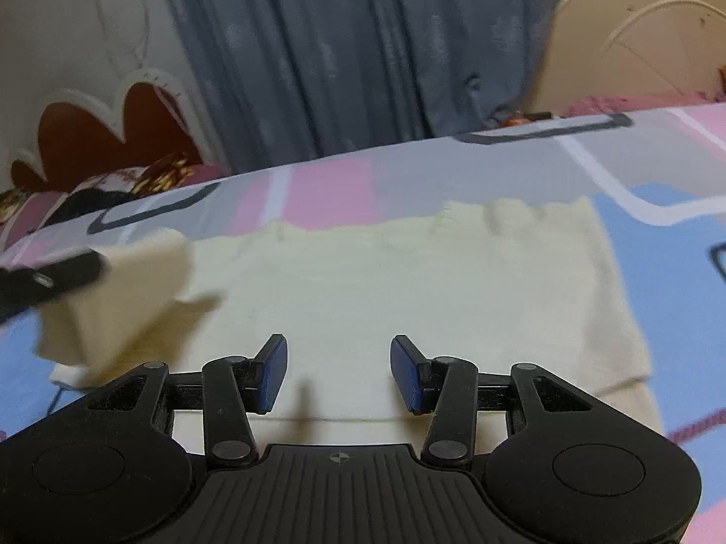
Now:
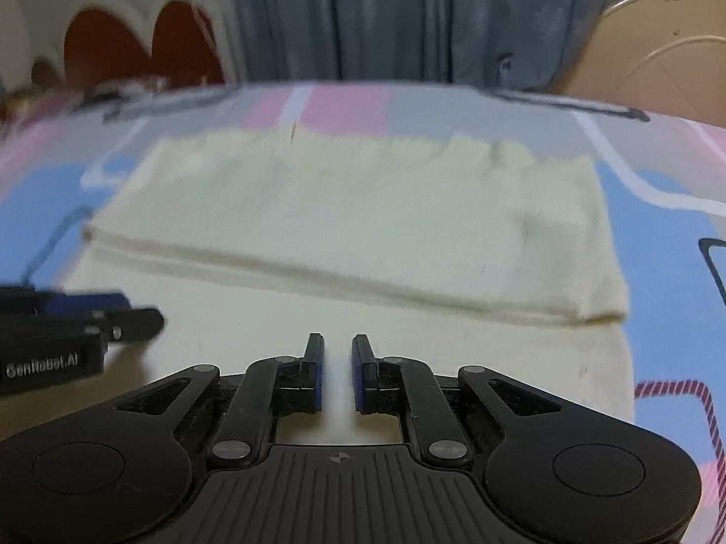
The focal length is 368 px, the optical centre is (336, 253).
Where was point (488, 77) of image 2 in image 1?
[459, 103]
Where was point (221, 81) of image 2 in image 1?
[199, 162]
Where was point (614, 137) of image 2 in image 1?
[602, 155]
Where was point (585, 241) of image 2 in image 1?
[598, 297]
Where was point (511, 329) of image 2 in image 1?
hidden
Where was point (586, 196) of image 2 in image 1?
[590, 243]
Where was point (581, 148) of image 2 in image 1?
[574, 180]
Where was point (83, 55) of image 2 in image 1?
[58, 151]
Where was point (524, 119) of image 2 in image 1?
[511, 162]
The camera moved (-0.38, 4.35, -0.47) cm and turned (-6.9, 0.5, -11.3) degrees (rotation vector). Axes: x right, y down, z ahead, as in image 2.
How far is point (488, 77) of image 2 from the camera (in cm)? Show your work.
Same point in image 1: (459, 103)
Lens distortion: too large to triangulate
Estimated depth ≈ 100.9 cm
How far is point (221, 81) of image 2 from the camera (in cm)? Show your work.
Same point in image 1: (199, 162)
Lens distortion: too large to triangulate
Estimated depth ≈ 129.7 cm
